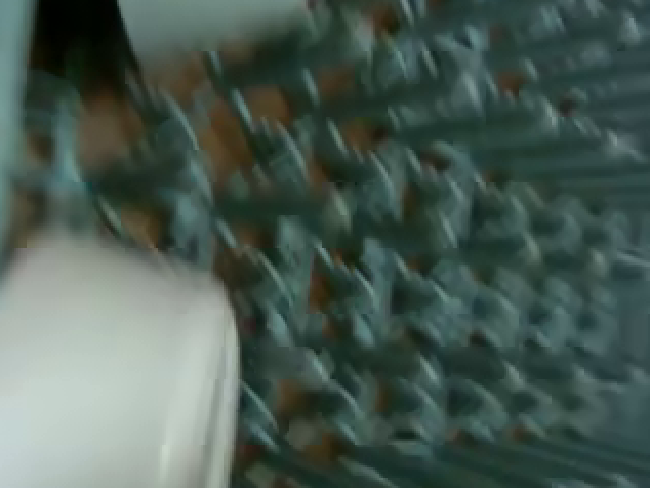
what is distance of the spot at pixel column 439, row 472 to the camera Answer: Approximately 36.9 centimetres.
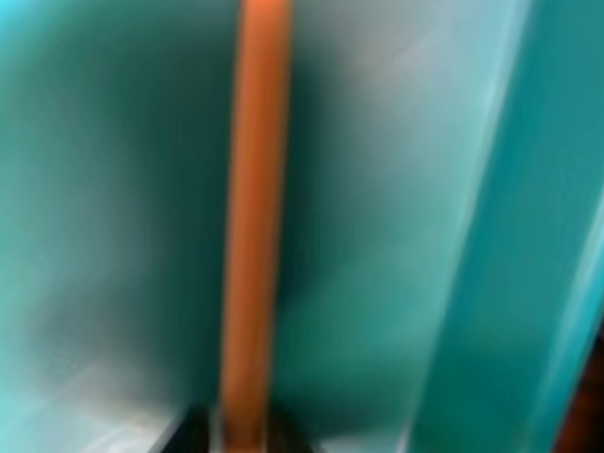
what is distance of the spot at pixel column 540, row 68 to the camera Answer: Approximately 8.1 centimetres.
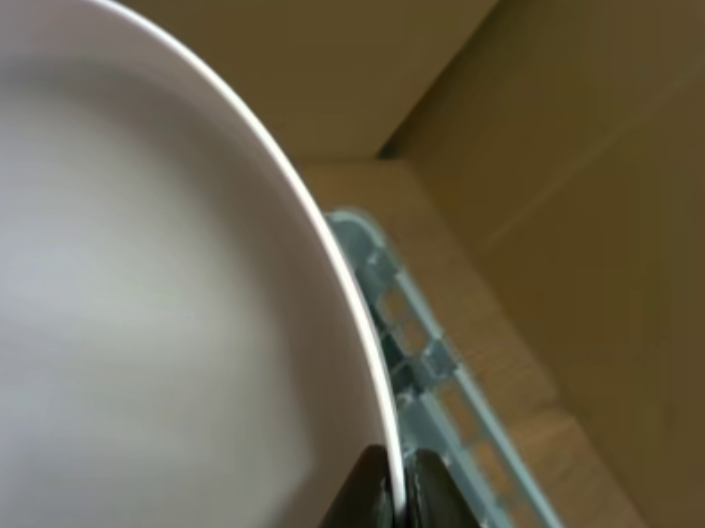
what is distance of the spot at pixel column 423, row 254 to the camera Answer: Approximately 66.8 centimetres.
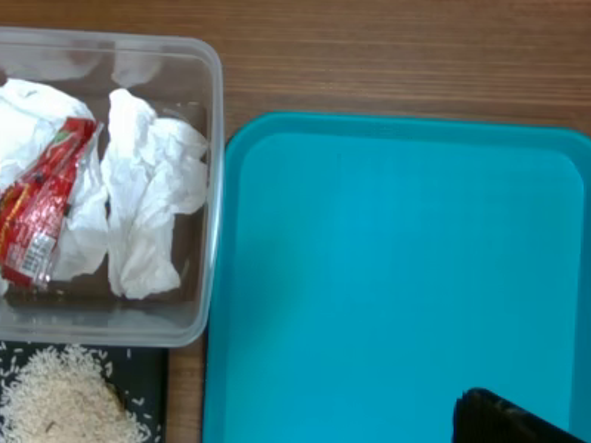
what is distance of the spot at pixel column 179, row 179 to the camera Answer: Approximately 35.4 centimetres.
